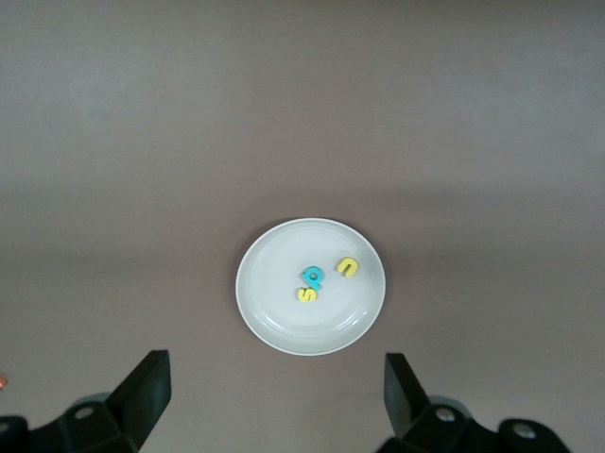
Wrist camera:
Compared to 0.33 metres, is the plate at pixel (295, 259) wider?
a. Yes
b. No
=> b
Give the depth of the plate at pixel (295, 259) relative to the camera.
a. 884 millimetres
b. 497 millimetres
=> b
